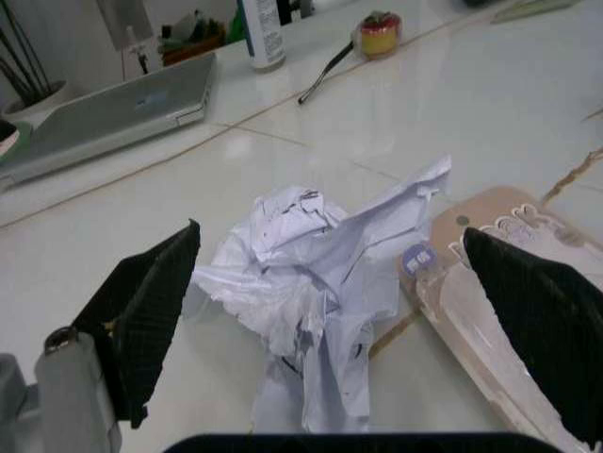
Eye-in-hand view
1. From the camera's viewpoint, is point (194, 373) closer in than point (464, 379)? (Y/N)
N
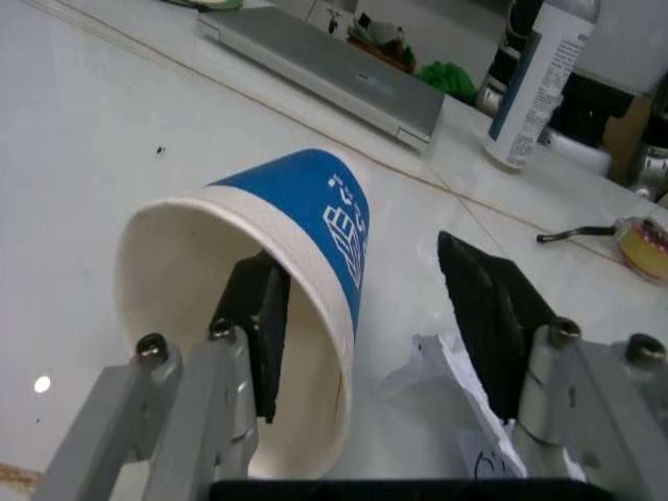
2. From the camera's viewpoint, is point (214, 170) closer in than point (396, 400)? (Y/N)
N
